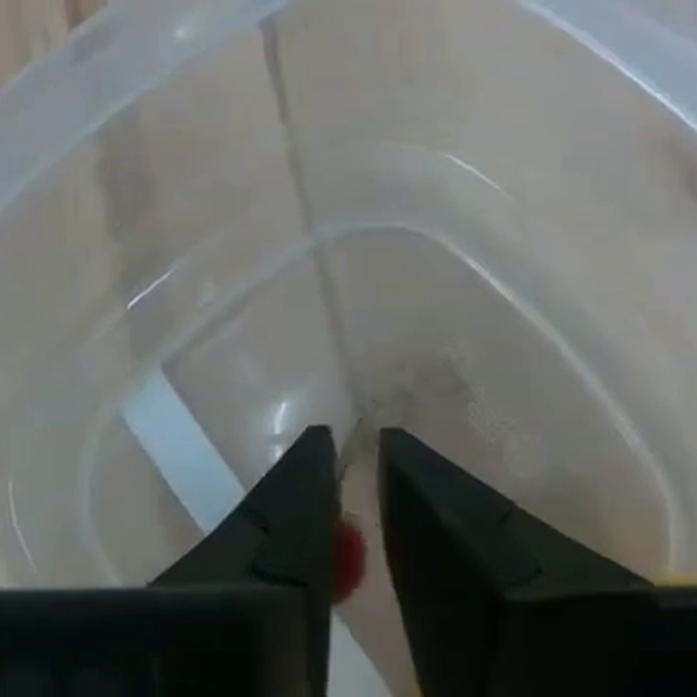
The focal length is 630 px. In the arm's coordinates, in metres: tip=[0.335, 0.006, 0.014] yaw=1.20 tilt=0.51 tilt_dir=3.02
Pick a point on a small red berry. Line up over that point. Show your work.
Small red berry: pixel (353, 554)
Going straight down, the gripper lands at: (376, 449)
Error right in the picture ≈ -0.006 m
Error up in the picture ≈ -0.021 m
Picture right, in the arm's axes = (cos(yaw), sin(yaw)) = (cos(1.20), sin(1.20)) = (0.362, 0.932)
Picture up, in the arm's axes = (-sin(yaw), cos(yaw)) = (-0.932, 0.362)
Move = error right · picture right + error up · picture up = -0.006 · (0.362, 0.932) + (-0.021) · (-0.932, 0.362) = (0.017, -0.013) m
New position = tip + move = (0.335, 0.006) + (0.017, -0.013) = (0.352, -0.007) m
Distance to move = √(0.017² + (-0.013)²) = 0.021 m
Lined up before the move (within 0.02 m)? 0.021 ≥ 0.02, so no
